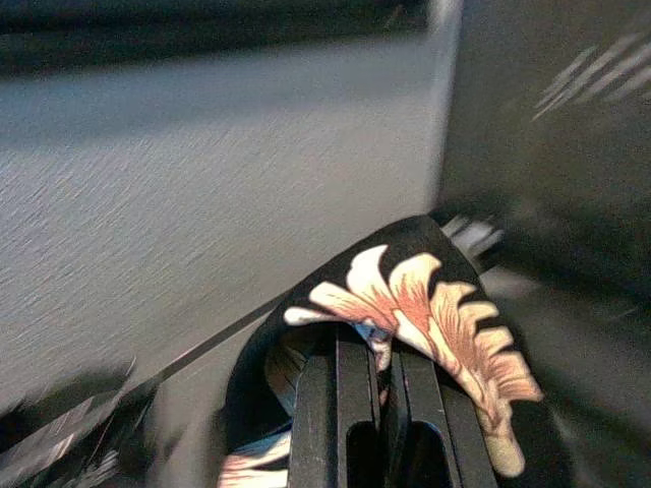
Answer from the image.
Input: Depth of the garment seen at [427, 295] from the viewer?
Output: 3.3 inches
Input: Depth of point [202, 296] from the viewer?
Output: 16.5 inches
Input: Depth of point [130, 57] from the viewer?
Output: 12.0 inches
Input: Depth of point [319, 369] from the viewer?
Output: 3.0 inches
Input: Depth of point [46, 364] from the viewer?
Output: 13.9 inches
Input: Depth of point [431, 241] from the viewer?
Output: 3.5 inches
